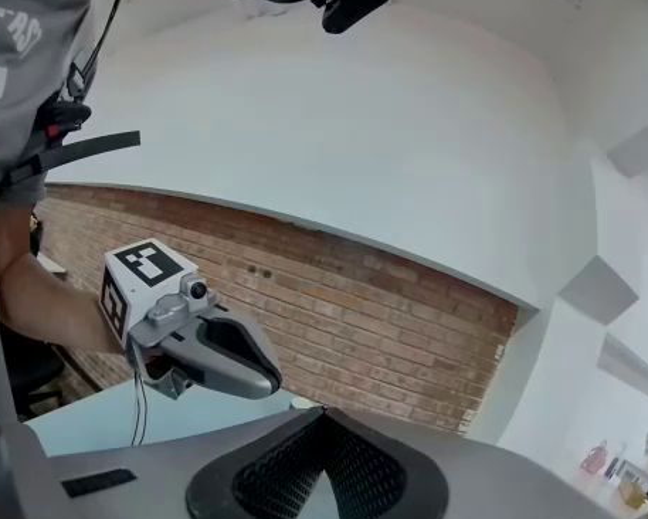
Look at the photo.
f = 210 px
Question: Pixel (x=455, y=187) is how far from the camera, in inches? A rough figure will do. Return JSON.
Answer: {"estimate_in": 27}

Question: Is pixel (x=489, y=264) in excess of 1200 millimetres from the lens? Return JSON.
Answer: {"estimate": false}

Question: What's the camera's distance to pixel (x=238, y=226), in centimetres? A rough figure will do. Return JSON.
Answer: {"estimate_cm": 91}

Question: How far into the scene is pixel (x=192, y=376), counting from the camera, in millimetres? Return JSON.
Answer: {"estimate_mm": 149}

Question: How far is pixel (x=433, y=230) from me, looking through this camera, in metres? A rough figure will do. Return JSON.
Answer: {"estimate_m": 0.67}

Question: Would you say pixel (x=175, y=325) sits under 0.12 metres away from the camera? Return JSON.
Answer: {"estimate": false}

